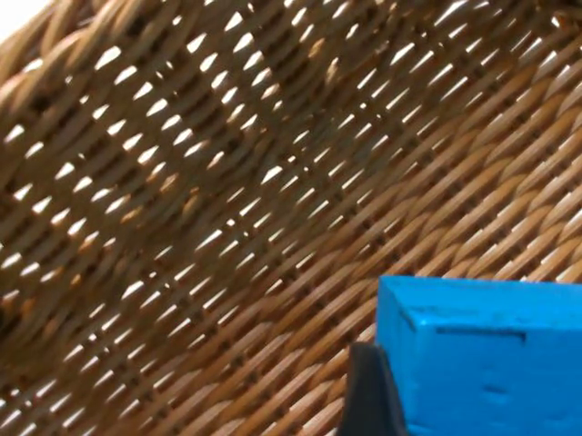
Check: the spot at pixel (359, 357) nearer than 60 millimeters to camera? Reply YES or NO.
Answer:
NO
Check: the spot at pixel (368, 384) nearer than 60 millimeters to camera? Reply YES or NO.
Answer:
NO
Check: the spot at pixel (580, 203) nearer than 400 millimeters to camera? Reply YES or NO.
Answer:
YES
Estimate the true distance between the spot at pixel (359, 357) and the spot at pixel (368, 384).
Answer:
1.3 centimeters
